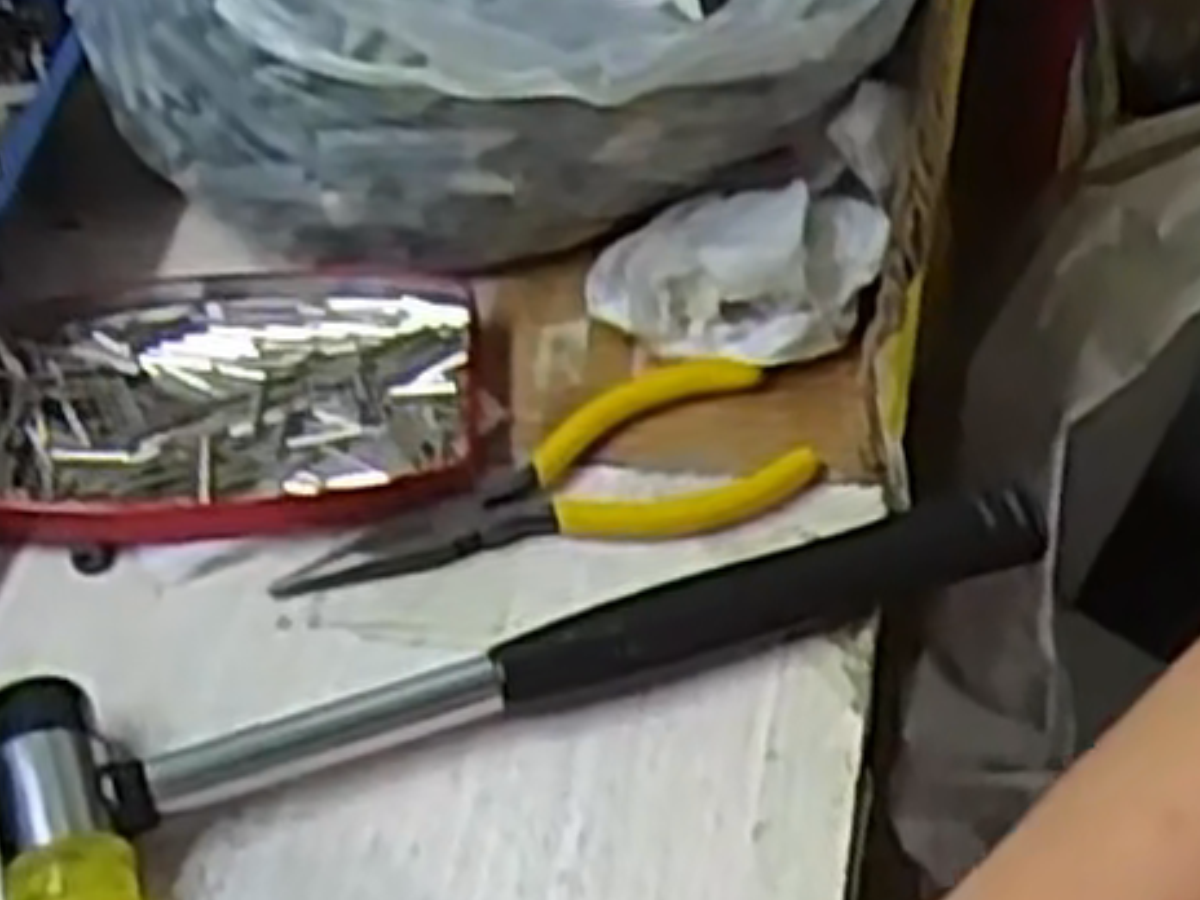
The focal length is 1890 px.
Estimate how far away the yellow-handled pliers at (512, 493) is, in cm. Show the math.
Opposite edges: (304, 565), (815, 482)
Real span across the view ≈ 12.6 cm
Span in the image = √((815 − 304)² + (565 − 482)²) = 518 px
Distance = focal length × real span / span in the image = 1890 × 12.6 / 518 = 46.0 cm
